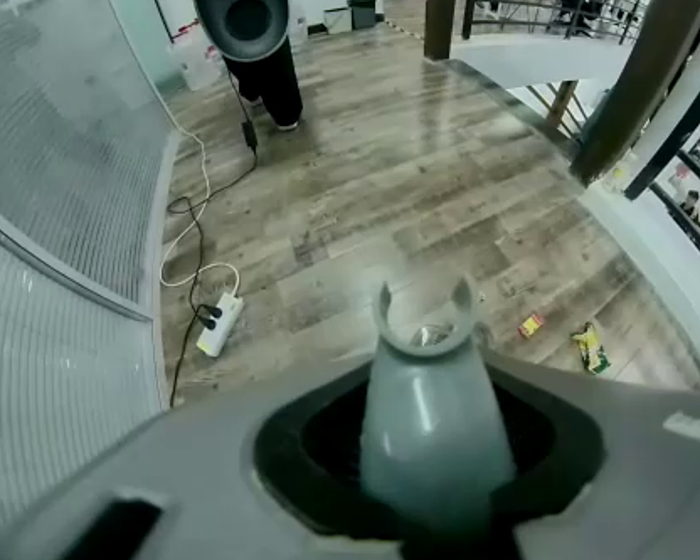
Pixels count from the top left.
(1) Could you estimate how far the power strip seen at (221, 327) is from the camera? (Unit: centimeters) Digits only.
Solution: 86.7
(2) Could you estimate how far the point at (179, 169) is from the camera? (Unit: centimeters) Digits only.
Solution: 132.6
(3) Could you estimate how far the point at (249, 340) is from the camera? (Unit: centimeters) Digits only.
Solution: 86.6
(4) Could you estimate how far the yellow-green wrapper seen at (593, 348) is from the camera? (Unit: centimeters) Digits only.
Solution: 57.6
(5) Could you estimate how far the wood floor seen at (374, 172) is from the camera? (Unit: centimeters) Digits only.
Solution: 102.8
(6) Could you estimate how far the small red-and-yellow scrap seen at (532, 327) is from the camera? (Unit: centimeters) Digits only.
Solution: 67.0
